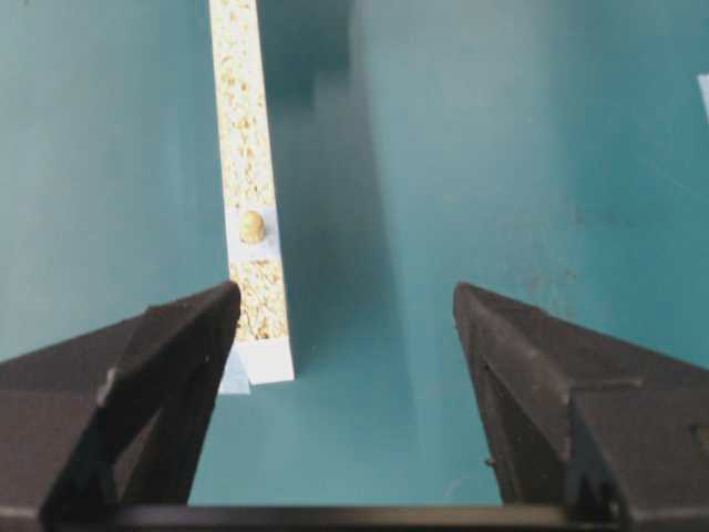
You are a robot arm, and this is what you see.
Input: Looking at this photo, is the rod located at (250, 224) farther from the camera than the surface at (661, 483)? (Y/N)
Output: Y
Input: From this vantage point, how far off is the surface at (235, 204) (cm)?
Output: 24.3
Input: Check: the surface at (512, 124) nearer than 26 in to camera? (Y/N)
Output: Y
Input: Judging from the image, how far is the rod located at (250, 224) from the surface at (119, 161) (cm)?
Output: 8.4
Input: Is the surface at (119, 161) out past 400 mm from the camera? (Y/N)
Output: N
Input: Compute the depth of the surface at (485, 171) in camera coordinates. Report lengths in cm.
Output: 30.8
